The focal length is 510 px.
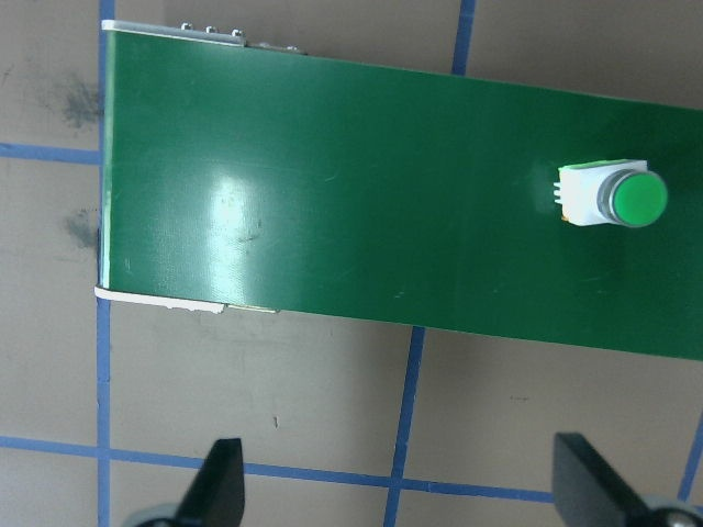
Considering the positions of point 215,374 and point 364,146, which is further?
point 215,374

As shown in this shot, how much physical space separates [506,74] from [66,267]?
35.1cm

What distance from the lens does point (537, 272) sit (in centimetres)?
31.3

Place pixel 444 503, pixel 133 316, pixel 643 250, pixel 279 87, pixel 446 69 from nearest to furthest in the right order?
pixel 279 87 → pixel 643 250 → pixel 446 69 → pixel 133 316 → pixel 444 503

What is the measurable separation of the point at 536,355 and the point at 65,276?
0.366m

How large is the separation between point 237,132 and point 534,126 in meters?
0.173

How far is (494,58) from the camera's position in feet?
1.149

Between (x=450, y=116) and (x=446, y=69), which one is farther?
(x=446, y=69)

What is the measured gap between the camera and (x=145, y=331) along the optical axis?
39.2 centimetres

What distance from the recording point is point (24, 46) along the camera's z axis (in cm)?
34.8

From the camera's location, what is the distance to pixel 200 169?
30.1 cm

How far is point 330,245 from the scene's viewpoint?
31.1cm

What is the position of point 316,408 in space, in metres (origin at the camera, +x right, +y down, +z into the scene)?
(-0.033, 0.119, 0.406)

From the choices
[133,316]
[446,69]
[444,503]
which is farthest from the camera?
[444,503]

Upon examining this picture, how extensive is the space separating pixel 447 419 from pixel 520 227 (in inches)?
7.10

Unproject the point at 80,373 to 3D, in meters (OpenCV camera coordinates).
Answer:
(-0.219, 0.090, 0.400)

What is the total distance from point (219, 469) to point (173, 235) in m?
0.210

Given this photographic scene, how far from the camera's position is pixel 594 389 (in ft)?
1.320

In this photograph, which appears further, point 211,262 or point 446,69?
point 446,69

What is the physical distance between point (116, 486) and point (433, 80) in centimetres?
40.2

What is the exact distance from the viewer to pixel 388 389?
1.320ft

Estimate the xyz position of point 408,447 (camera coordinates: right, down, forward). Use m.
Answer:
(0.041, 0.152, 0.413)

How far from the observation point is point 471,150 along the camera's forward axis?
0.299 meters
